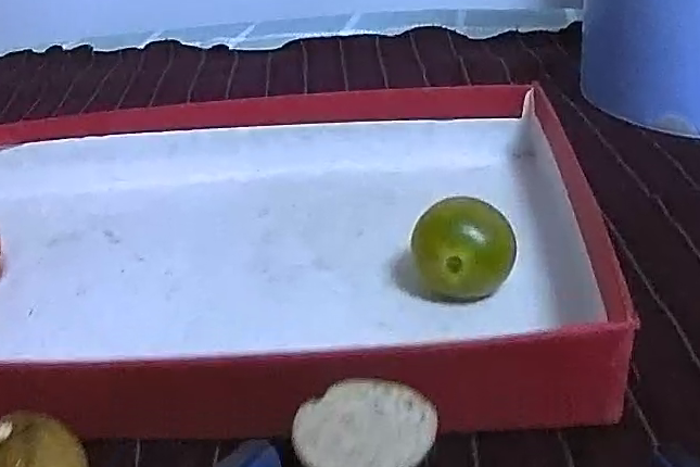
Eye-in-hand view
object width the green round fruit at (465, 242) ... 3.4 cm
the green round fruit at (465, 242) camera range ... 25.3 cm
